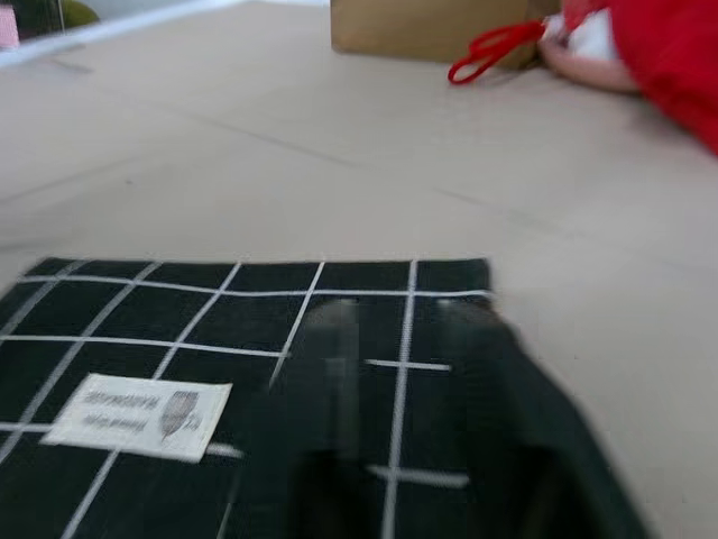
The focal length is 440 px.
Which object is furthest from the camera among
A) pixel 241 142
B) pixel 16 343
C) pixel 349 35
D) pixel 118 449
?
pixel 349 35

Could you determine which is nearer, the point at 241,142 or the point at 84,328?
the point at 84,328

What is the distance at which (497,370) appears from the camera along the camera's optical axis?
7.1cm

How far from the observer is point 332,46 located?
1.762 ft

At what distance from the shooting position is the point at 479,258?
21.5 centimetres

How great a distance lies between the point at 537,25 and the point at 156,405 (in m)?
0.433

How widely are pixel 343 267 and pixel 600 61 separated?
0.339 m

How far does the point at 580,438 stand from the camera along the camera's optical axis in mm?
63

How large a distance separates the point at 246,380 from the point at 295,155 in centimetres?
21.5

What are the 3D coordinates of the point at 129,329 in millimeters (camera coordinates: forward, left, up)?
(177, 89, -25)

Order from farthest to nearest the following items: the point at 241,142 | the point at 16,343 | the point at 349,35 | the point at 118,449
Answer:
the point at 349,35 > the point at 241,142 > the point at 16,343 > the point at 118,449

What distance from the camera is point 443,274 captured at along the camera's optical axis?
0.665ft

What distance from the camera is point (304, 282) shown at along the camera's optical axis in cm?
20.0

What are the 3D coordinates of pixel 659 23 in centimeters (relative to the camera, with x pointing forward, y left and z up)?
(32.7, -23.3, 18.6)

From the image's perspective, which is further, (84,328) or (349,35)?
(349,35)

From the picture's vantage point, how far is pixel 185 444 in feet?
0.440

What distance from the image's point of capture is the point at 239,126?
37.6cm

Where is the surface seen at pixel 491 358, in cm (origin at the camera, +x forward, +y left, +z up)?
(7.3, -2.4, -1.5)

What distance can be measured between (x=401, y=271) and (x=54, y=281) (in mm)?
166

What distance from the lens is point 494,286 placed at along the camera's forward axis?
0.200 meters

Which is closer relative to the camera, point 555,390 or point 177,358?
point 555,390

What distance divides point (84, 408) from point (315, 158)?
224 millimetres

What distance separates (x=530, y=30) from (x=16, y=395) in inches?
17.65
